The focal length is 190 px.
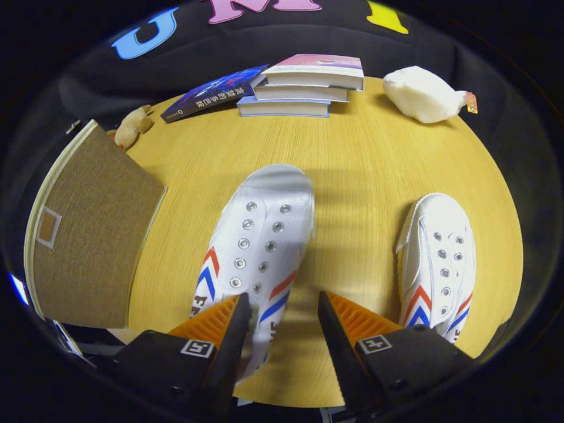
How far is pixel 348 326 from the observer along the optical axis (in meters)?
0.085

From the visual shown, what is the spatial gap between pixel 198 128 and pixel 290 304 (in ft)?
1.267

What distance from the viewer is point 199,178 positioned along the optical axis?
258mm

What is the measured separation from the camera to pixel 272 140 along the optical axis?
0.274 metres

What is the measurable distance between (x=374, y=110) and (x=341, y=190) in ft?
0.788

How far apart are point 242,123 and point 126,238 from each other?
0.289m

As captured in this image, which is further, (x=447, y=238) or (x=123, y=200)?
(x=123, y=200)

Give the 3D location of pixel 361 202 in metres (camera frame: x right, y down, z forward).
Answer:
(0.088, -0.012, 0.201)

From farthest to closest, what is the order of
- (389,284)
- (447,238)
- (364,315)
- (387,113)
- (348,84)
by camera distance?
(387,113) > (348,84) > (389,284) > (447,238) > (364,315)

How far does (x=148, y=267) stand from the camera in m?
0.200

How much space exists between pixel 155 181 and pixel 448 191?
412mm

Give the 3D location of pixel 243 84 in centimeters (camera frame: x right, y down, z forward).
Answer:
(-7.1, -27.0, 27.8)

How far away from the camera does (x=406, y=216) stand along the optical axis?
18.4 centimetres

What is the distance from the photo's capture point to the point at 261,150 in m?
0.267

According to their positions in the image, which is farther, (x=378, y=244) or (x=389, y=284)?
(x=378, y=244)

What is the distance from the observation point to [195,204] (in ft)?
0.773

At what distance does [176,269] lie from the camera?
0.194m

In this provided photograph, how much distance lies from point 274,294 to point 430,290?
127mm

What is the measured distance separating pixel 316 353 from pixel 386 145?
1.017ft

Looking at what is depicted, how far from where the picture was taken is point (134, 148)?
0.378 metres

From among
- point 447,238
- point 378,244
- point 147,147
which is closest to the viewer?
point 447,238

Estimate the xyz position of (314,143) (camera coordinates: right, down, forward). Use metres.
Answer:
(0.046, -0.113, 0.259)
